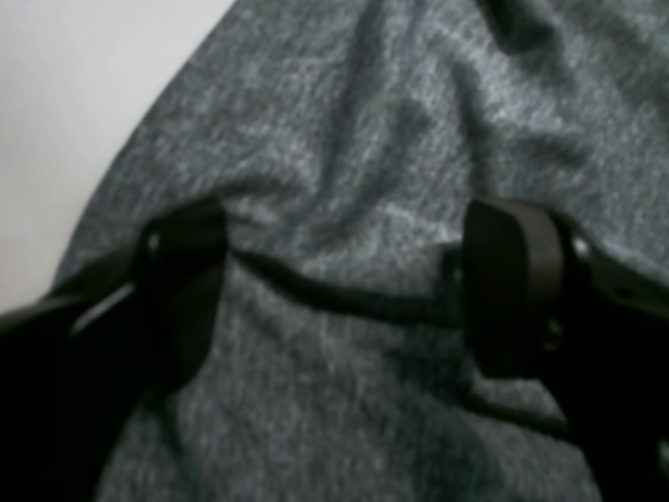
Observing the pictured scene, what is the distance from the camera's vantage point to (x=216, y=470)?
0.102 m

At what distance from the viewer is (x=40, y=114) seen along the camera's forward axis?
0.364ft

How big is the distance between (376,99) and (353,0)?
0.036 m

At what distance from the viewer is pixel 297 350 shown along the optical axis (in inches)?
4.41

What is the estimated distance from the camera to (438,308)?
0.119m

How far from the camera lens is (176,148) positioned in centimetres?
11.6

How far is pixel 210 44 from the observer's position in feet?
0.403

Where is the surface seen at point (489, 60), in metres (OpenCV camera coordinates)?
(0.052, -0.064, 0.141)

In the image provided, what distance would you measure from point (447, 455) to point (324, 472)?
0.034 meters

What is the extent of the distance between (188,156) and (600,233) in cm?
13.2

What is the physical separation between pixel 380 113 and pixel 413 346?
0.225 feet

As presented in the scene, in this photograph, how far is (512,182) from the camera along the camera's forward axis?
13.4 centimetres

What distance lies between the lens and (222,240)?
0.107 m

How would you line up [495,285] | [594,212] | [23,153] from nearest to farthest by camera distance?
[495,285]
[23,153]
[594,212]

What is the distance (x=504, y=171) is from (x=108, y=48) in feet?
0.394

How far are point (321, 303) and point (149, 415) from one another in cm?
4.9

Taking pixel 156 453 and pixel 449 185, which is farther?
pixel 449 185

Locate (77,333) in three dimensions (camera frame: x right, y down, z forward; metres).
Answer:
(-0.037, 0.012, 0.062)

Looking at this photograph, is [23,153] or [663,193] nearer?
[23,153]

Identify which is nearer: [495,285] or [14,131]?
[495,285]

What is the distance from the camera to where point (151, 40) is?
12.0 cm

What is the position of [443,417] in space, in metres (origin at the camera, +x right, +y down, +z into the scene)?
(0.030, 0.046, 0.117)

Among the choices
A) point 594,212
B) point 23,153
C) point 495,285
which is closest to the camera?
point 495,285
